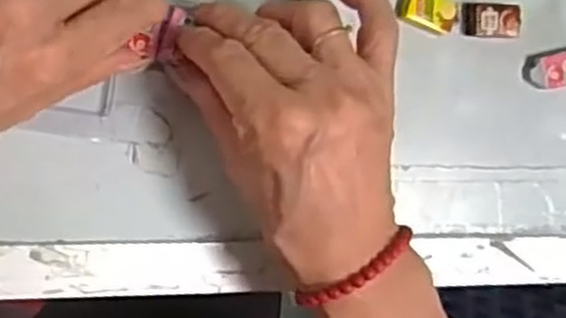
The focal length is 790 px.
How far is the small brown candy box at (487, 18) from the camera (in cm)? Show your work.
Edges: (461, 19), (521, 22)
Physical size: about 3.0 cm
Size in pixels = sqrt((521 - 461)^2 + (22 - 19)^2) = 60 px
Depth = focal length * physical size / size in pixels = 790 * 3.0 / 60 = 39.5 cm
